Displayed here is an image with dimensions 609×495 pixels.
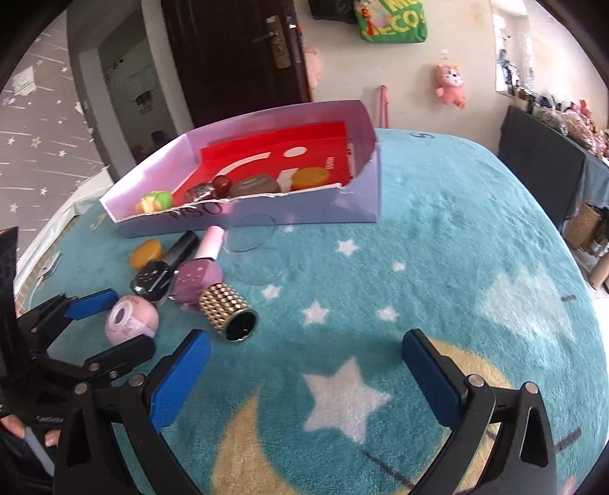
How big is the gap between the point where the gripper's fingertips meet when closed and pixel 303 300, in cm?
1.9

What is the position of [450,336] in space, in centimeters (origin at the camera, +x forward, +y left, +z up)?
(10.6, -8.0, -4.0)

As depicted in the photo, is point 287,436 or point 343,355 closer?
point 287,436

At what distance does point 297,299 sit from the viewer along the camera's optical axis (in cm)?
14.4

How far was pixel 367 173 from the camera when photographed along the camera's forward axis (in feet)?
0.48

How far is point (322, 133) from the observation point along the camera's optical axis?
31.0 cm

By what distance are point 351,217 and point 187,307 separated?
14.0 cm

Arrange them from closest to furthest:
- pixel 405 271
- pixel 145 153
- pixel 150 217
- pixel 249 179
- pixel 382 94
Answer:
pixel 405 271, pixel 150 217, pixel 249 179, pixel 382 94, pixel 145 153

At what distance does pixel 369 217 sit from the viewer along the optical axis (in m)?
0.18

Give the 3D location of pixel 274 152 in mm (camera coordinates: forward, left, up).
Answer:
(322, 47, 168)

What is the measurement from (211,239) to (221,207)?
0.089ft

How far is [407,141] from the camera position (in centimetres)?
30.3

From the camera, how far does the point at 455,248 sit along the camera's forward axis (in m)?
0.15

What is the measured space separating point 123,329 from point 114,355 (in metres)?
0.03

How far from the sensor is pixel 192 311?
0.488 feet

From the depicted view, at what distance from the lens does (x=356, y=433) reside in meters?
0.09

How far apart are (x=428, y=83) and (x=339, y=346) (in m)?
1.32

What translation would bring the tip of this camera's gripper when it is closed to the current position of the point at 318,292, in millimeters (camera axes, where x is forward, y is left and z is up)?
(15, -7, 19)

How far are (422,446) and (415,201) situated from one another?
0.19 m

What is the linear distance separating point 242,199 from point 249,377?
123 millimetres

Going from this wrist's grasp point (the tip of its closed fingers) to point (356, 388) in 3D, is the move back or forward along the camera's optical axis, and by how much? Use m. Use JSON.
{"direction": "back", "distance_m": 0.029}

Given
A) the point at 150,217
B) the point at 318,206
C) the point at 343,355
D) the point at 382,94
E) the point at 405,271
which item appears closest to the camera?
the point at 343,355

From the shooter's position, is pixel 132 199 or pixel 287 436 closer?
pixel 287 436

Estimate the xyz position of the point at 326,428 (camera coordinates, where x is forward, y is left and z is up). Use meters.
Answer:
(0.089, -0.010, -0.077)

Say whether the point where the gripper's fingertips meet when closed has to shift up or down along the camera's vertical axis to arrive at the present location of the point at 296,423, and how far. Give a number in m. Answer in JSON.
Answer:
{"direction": "down", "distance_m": 0.040}

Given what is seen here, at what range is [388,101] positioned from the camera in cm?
93.4

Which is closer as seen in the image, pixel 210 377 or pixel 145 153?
pixel 210 377
